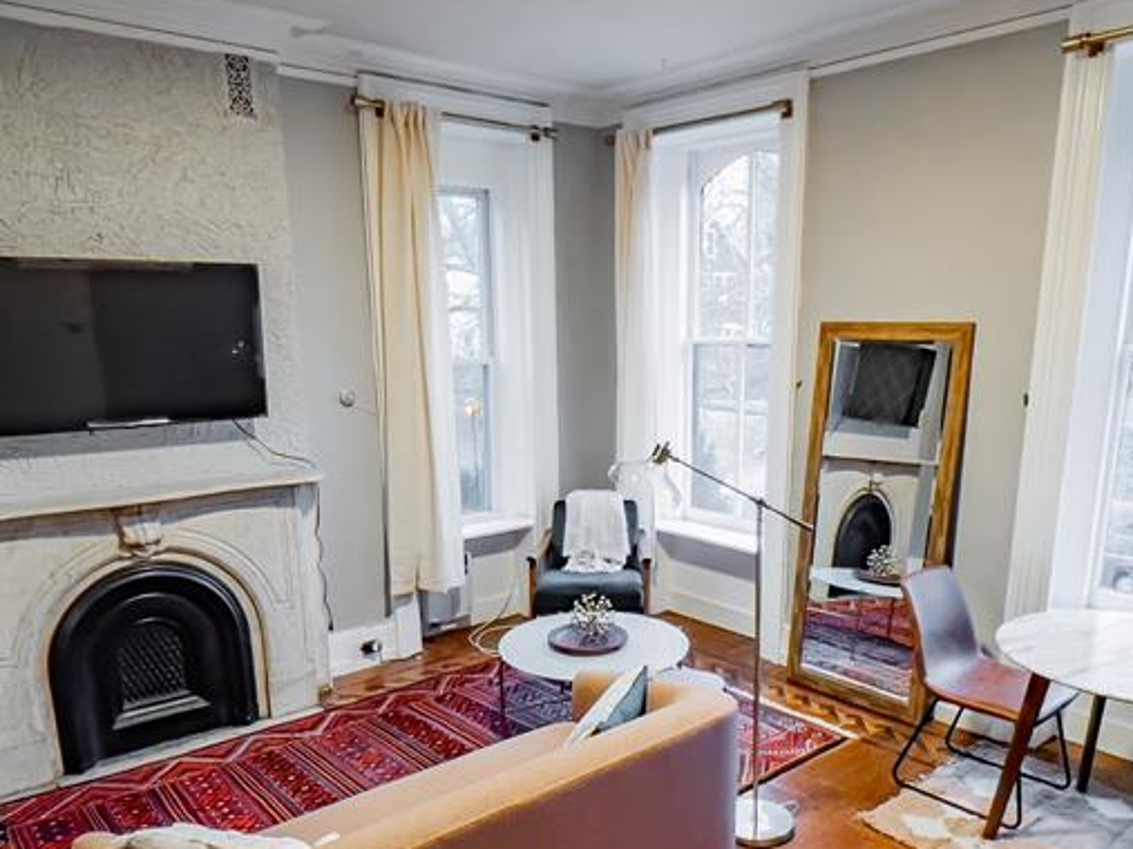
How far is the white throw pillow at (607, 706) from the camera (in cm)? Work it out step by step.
Edge pixels: (643, 666), (569, 746)
Actual size ≈ 27.6 cm
Size in pixels = √((643 - 569)² + (746 - 666)²) = 109 px
Focal length ≈ 910 px
Distance from the camera = focal length · actual size / size in pixels = 910 · 27.6 / 109 = 230.4 cm
